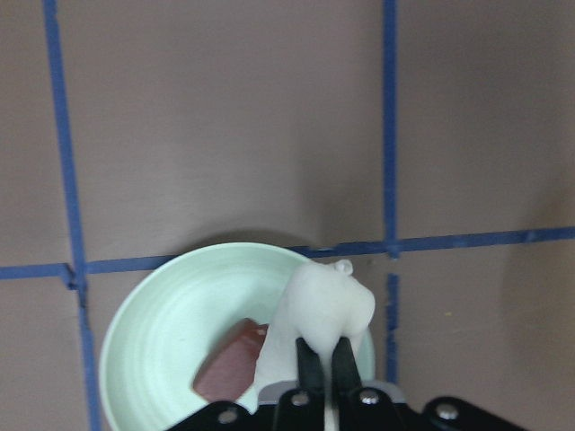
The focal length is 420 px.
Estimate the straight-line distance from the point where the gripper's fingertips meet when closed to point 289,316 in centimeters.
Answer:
2.4

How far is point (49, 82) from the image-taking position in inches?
12.10

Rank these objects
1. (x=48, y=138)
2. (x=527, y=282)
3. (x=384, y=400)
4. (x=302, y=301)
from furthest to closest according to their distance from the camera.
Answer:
(x=527, y=282)
(x=48, y=138)
(x=302, y=301)
(x=384, y=400)

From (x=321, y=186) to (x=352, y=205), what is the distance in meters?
0.030

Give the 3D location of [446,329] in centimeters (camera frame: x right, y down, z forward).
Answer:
(12.8, 9.2, 34.2)

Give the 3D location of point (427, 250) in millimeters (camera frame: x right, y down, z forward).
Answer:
(111, 27, 338)

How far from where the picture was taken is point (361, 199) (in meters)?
0.333

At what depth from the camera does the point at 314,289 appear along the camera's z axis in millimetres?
172

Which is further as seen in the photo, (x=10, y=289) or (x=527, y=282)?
(x=527, y=282)

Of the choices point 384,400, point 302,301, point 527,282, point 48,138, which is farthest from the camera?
point 527,282

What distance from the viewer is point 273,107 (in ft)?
1.054

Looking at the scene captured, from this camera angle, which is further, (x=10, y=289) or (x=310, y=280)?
(x=10, y=289)

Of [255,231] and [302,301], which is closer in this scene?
[302,301]

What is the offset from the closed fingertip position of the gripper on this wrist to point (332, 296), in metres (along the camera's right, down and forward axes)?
(0.005, -0.025, 0.010)

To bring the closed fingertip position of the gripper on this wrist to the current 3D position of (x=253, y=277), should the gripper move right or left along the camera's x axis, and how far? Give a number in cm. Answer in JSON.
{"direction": "left", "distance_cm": 4.0}

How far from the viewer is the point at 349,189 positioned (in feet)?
1.087

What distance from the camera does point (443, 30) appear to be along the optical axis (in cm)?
32.5

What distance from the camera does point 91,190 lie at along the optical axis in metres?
0.316

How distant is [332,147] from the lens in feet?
1.074

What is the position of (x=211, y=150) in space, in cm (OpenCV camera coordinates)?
(-6.0, -5.1, 32.1)

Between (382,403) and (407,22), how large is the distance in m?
0.299

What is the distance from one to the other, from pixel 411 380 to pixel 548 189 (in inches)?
7.59

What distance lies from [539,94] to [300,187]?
207 mm

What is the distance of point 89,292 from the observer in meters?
0.320

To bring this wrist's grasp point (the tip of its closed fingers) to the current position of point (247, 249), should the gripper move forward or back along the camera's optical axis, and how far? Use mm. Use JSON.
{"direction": "forward", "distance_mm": 137}

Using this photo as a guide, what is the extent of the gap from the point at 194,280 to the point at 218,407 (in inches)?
8.40

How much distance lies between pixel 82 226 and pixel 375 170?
0.231 meters
